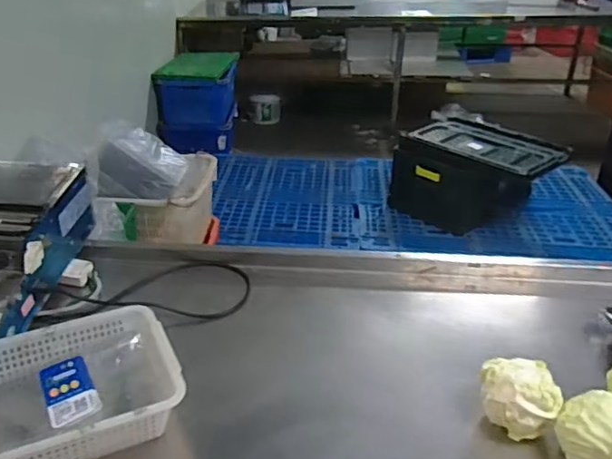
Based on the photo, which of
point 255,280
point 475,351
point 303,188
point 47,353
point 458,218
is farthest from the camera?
point 303,188

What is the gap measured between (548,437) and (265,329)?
1.502 feet

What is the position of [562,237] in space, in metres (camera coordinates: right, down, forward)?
(1.085, 0.023, 2.638)

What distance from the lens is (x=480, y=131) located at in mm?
2779

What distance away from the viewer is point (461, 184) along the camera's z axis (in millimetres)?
2538

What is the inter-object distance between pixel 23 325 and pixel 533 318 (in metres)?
0.92

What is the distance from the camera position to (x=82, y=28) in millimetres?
1909

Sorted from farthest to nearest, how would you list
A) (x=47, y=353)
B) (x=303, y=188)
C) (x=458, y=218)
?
(x=303, y=188)
(x=458, y=218)
(x=47, y=353)

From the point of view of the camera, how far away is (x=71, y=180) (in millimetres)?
1089

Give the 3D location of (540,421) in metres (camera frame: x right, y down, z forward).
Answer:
(0.312, 0.258, 0.846)

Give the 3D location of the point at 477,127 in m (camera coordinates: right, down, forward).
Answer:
(0.800, -0.495, 2.830)

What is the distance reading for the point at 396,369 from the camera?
99.1cm

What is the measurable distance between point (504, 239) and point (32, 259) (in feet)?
6.96

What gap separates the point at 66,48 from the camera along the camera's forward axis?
68.02 inches

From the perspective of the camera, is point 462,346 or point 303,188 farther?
point 303,188

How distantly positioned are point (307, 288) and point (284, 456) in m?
0.42

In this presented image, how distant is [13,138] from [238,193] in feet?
4.46

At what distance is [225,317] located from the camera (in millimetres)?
1061

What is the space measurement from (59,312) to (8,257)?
146 millimetres

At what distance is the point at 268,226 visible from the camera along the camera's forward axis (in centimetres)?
265.3

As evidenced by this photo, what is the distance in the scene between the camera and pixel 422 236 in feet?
8.59

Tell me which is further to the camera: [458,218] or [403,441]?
[458,218]

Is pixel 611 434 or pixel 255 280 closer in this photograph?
pixel 611 434
